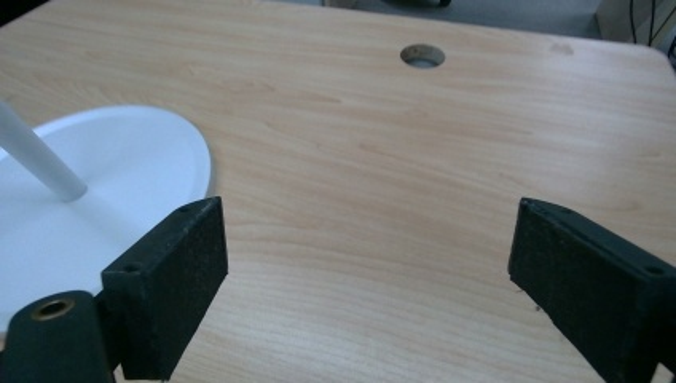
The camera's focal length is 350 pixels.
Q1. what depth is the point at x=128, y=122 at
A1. 316 mm

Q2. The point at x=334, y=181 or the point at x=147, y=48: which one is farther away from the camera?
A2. The point at x=147, y=48

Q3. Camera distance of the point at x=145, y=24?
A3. 459 mm

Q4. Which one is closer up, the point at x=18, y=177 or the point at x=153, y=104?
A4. The point at x=18, y=177

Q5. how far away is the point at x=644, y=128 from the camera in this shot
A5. 305 mm

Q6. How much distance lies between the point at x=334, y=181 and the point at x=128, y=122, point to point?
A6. 200 mm

